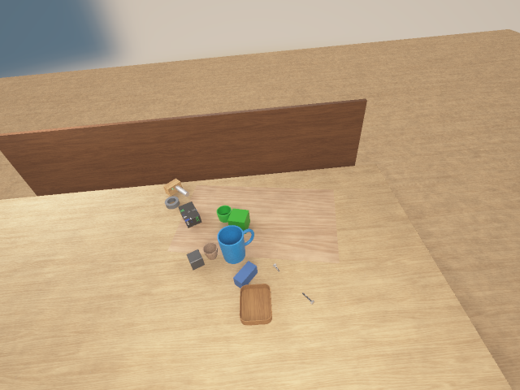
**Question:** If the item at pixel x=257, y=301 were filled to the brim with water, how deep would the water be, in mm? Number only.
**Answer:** 21

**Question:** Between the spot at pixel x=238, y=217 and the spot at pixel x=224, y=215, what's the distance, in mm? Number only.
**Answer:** 64

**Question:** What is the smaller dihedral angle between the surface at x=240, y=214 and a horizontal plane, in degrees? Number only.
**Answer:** 0

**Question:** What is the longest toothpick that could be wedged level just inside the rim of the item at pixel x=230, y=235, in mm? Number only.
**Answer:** 71

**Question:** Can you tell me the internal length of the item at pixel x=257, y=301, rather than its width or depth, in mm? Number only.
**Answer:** 101

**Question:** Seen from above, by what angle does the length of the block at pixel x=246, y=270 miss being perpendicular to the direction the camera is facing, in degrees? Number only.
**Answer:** 53

